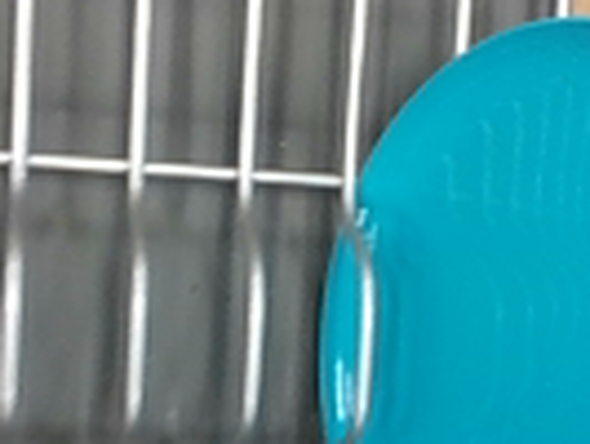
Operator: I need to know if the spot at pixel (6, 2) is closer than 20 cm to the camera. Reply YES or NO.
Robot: NO.
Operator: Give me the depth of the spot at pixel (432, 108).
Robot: 36.6 cm.
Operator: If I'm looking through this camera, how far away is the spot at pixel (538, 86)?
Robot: 34.4 cm.
